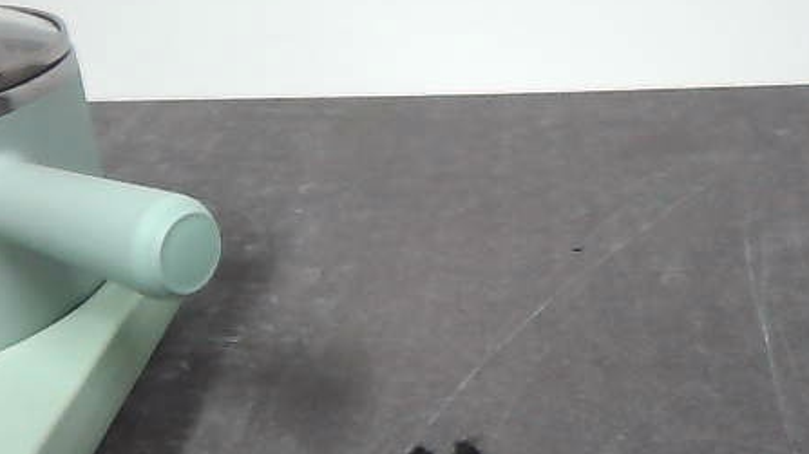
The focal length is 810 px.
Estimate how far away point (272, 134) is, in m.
0.646
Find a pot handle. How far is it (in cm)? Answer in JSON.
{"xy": [98, 227], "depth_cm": 23.9}
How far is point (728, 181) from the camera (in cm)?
54.3
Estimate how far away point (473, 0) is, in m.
0.685
